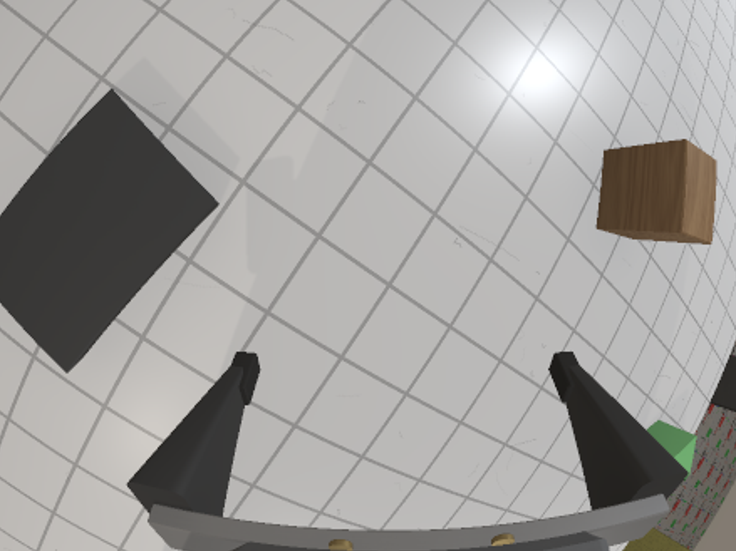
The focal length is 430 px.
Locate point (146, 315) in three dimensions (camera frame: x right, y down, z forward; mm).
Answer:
(-98, 19, 174)

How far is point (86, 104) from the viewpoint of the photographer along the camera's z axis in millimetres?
151

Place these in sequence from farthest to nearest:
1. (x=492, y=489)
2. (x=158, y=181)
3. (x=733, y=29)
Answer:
(x=733, y=29), (x=492, y=489), (x=158, y=181)

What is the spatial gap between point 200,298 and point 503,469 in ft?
0.689

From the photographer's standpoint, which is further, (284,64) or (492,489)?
(492,489)

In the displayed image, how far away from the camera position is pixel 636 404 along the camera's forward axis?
289mm

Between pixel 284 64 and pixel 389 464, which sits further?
pixel 389 464

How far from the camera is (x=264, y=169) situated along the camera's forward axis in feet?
0.596

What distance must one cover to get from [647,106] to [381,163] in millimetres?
224

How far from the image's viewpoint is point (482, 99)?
0.691 ft

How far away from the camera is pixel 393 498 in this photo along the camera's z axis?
22.6 cm

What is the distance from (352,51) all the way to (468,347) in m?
0.165

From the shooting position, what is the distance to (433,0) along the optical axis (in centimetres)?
19.5

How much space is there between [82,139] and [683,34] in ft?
1.476

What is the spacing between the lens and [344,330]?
0.203 metres

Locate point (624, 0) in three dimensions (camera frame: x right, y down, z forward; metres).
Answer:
(0.201, -0.208, 0.240)

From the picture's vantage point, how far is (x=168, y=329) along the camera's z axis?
177mm
